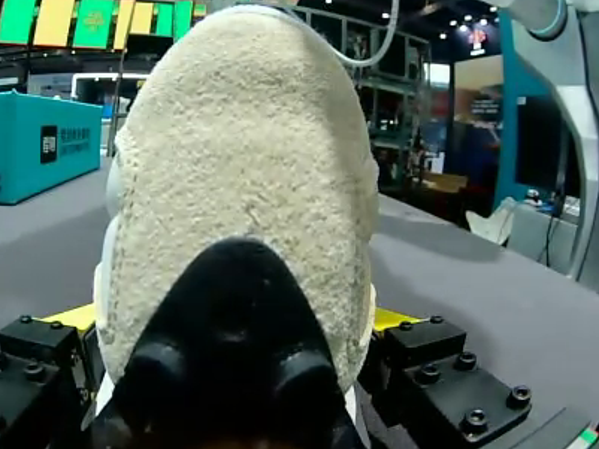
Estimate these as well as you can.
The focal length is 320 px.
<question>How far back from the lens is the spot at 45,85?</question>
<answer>3684 mm</answer>
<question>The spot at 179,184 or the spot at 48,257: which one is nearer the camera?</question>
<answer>The spot at 179,184</answer>
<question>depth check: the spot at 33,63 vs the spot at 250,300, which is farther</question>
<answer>The spot at 33,63</answer>
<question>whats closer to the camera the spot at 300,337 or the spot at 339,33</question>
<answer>The spot at 300,337</answer>
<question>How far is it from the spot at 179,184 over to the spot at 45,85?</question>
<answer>6008 mm</answer>
